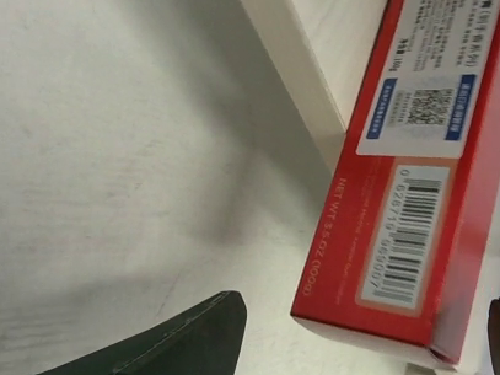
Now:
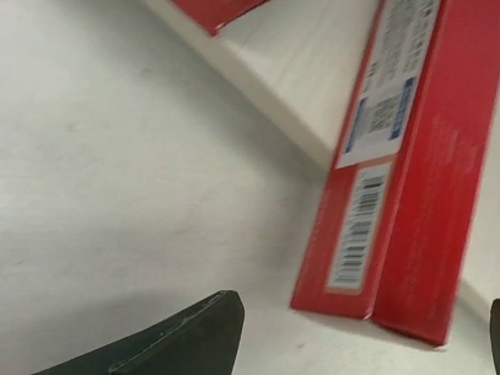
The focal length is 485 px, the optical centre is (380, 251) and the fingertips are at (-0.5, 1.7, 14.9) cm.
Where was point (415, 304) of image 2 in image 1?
[453, 325]
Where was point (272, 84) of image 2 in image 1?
[309, 35]
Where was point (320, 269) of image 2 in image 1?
[344, 275]
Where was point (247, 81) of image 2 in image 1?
[280, 24]
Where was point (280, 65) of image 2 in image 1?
[320, 13]
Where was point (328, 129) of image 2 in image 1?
[345, 105]
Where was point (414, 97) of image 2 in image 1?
[476, 100]
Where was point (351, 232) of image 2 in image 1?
[395, 239]
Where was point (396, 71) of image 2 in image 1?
[443, 60]
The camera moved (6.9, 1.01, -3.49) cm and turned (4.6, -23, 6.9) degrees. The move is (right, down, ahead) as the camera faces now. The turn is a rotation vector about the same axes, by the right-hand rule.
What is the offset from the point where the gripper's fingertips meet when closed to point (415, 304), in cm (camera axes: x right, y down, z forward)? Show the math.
In image 1: (453, 325)
Lens distortion: small
With the camera's turn undone = (453, 325) rotated by (-4.6, 23, -6.9) degrees = (694, 357)
Disparity in x = 694 - 415 = 279 px
Pixels from centre = 694 - 380 = 314 px
Depth = (focal length * move right - pixels from centre * move ahead) / disparity = (485 * 6.9 - 314 * (-3.49)) / 279 = (3346.5 - (-1095.86)) / 279 = 4442.36 / 279 = 15.9 cm
Right of the camera = (x - centre x) * depth / focal length = (415 - 380) * 15.9 / 485 = 1.1 cm
Down from the camera = (y - centre y) * depth / focal length = (304 - 251) * 15.9 / 485 = 1.7 cm
Offset = (right, down, depth) - fingertips = (1.1, 1.7, 15.9) - (-0.5, 1.7, 14.9) = (1.6, 0.0, 1.0) cm
Would closing now pinch that exact spot? maybe
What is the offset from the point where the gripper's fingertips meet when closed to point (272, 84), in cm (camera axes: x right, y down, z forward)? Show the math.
In image 1: (309, 35)
Lens distortion: small
With the camera's turn undone = (309, 35) rotated by (-4.6, 23, -6.9) degrees = (483, 76)
Disparity in x = 483 - 272 = 211 px
Pixels from centre = 483 - 380 = 103 px
Depth = (focal length * move right - pixels from centre * move ahead) / disparity = (485 * 6.9 - 103 * (-3.49)) / 211 = (3346.5 - (-359.47)) / 211 = 3705.97 / 211 = 17.6 cm
Right of the camera = (x - centre x) * depth / focal length = (272 - 380) * 17.6 / 485 = -3.9 cm
Down from the camera = (y - centre y) * depth / focal length = (84 - 251) * 17.6 / 485 = -6.1 cm
Offset = (right, down, depth) - fingertips = (-3.9, -6.1, 17.6) - (-0.5, 1.7, 14.9) = (-3.4, -7.8, 2.7) cm
Would closing now pinch that exact spot? no
